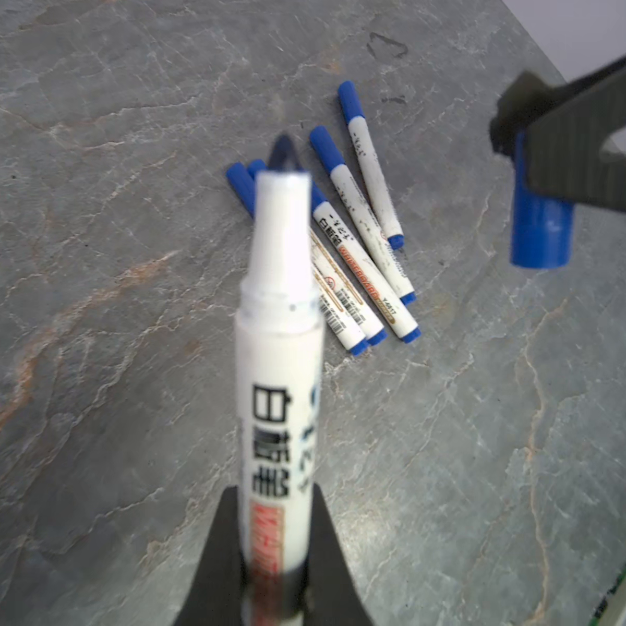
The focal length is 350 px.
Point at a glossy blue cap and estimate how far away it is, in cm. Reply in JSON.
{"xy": [324, 146], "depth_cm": 26.0}
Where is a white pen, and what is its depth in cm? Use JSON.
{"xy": [279, 320], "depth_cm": 5.0}
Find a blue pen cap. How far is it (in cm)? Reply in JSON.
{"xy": [543, 216], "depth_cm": 9.0}
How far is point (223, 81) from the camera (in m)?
0.265
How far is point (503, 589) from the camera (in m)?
0.201
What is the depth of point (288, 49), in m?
0.296
